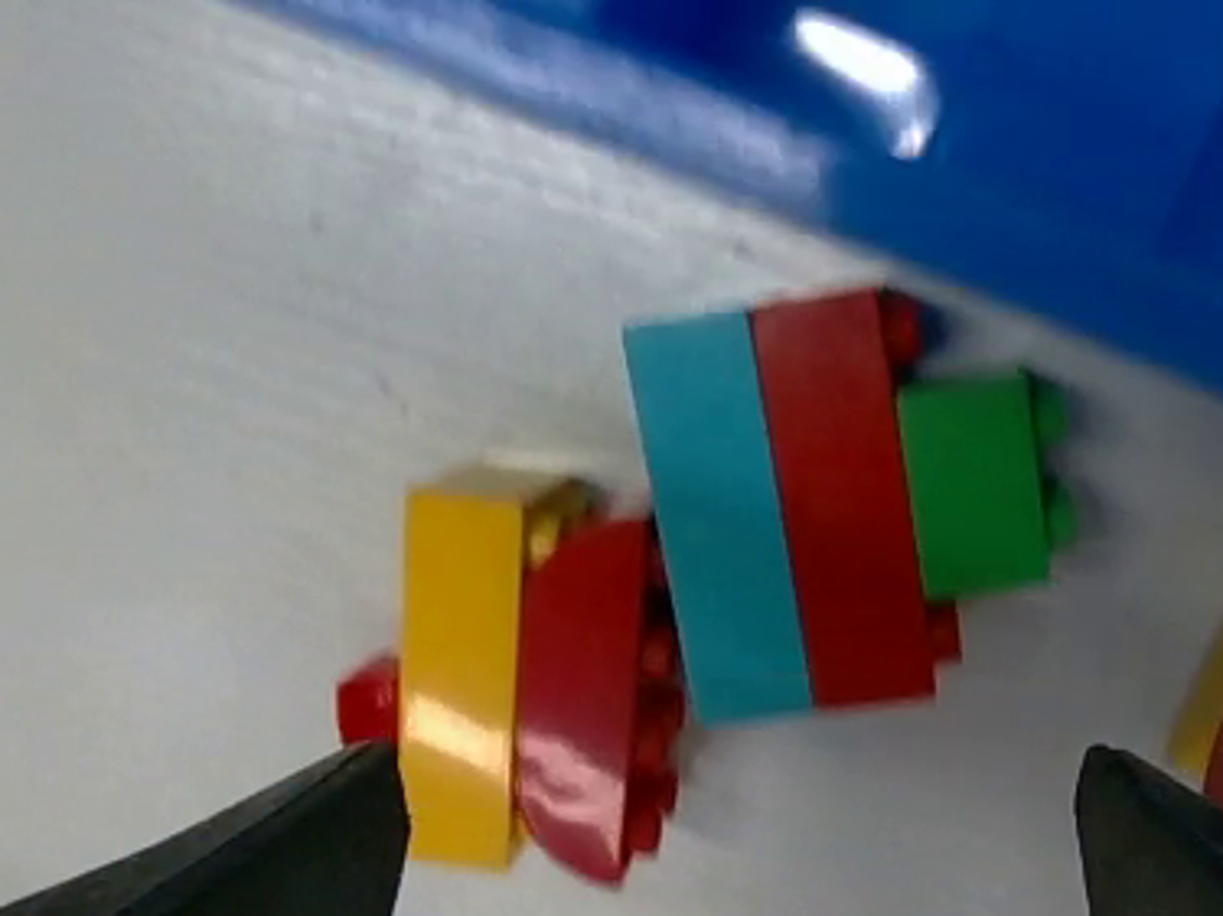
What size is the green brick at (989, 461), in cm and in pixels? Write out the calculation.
Physical size: about 3.1 cm
Edges: (977, 378), (1008, 588)
Apparent size = sqrt((1008 - 977)^2 + (588 - 378)^2) = 212 px
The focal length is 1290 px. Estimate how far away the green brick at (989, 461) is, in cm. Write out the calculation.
Depth = focal length * physical size / apparent size = 1290 * 3.1 / 212 = 18.9 cm
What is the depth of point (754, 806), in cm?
23.8
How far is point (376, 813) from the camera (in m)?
0.141
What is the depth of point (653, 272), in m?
0.215
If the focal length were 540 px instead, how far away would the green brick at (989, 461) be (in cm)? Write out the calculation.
Depth = focal length * physical size / apparent size = 540 * 3.1 / 212 = 7.9 cm
